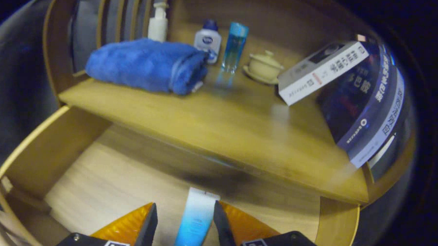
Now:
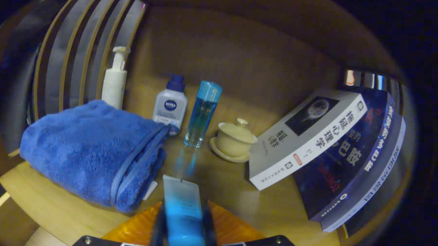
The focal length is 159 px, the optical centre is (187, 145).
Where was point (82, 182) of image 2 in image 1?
[148, 69]
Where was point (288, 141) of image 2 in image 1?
[308, 68]
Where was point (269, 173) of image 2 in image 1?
[295, 88]
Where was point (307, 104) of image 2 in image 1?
[324, 48]
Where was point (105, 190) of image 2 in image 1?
[166, 72]
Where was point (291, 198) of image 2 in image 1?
[318, 120]
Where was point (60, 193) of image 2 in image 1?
[121, 91]
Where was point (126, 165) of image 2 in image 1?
[184, 58]
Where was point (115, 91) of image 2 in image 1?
[160, 32]
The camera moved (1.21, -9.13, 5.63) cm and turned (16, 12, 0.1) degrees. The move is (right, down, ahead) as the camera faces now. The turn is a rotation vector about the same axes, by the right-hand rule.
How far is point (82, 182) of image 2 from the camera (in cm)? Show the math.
Match in image 1: (148, 69)
Lens distortion: too large to triangulate
Depth by eye ≈ 11.5 cm
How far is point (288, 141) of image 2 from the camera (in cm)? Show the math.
Match in image 1: (308, 68)
Lens distortion: too large to triangulate
Depth by eye ≈ 21.7 cm
